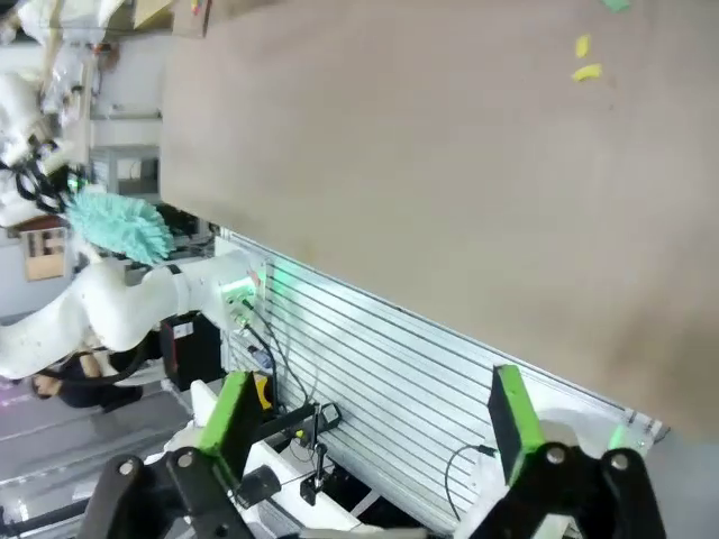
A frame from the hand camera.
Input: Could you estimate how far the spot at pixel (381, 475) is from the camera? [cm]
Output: 78.1
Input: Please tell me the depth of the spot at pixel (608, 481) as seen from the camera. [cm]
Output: 7.5
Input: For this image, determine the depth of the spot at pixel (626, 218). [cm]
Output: 30.3
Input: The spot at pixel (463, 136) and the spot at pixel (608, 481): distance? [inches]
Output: 15.0
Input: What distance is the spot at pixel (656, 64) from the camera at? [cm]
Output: 24.9
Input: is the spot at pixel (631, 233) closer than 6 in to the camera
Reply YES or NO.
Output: NO.
